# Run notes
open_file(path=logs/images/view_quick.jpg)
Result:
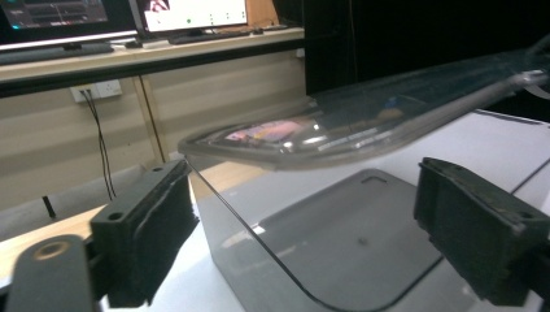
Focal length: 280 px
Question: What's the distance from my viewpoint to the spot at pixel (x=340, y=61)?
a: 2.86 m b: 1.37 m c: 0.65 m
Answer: b

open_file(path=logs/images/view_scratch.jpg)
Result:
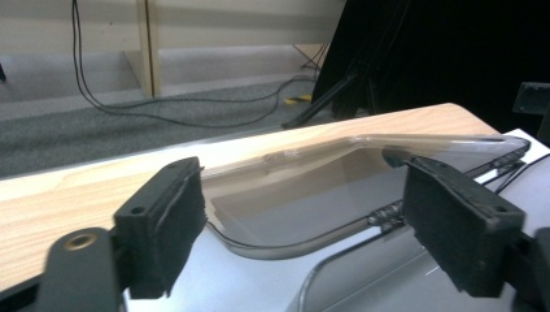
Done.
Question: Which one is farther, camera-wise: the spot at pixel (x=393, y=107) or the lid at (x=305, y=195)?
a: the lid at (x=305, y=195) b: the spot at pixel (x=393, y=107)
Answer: b

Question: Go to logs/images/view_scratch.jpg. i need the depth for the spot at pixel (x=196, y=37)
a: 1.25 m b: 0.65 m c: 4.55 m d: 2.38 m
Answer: a

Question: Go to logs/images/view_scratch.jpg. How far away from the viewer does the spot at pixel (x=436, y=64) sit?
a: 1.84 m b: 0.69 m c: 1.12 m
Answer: c

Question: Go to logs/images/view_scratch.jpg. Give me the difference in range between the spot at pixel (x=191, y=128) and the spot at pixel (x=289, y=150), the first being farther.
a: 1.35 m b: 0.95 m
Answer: b

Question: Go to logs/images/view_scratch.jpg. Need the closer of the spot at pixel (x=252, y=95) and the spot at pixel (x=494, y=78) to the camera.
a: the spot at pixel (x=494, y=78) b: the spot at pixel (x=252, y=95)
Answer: a

